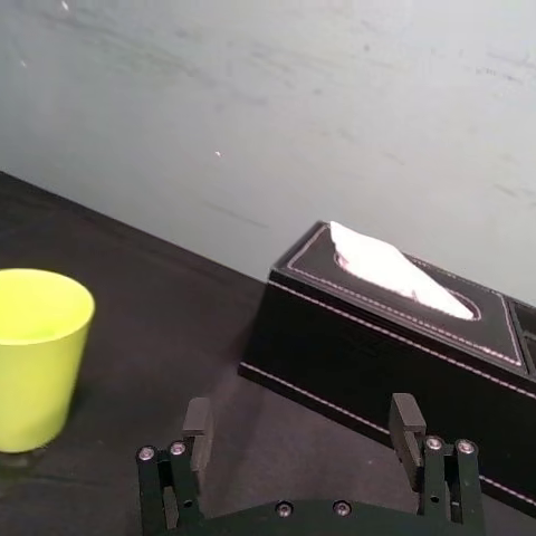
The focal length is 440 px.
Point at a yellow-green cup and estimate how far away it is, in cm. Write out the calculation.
Pixel: (17, 323)
Edge pixels: (6, 269), (54, 436)
Span in pixels = √((54 - 6)² + (436 - 269)²) = 174 px
Physical span ≈ 9.4 cm
Distance = focal length × physical span / span in pixels = 440 × 9.4 / 174 = 23.8 cm
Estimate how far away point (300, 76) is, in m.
0.63
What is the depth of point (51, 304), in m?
0.24
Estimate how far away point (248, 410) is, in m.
0.30
